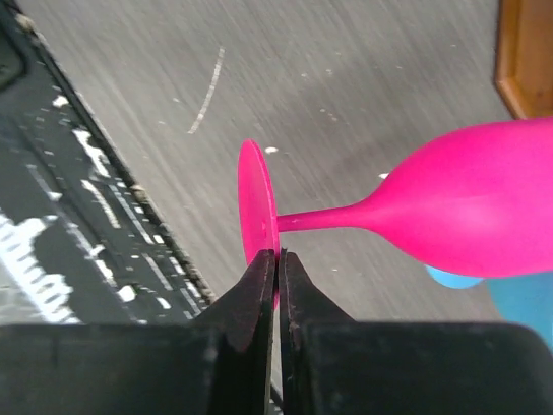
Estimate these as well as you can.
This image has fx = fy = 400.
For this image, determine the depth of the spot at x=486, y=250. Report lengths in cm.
18 cm
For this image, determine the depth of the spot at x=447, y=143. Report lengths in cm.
19 cm
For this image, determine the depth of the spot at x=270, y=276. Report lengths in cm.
12 cm
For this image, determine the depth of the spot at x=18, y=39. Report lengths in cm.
34 cm
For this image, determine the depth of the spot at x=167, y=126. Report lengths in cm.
35 cm
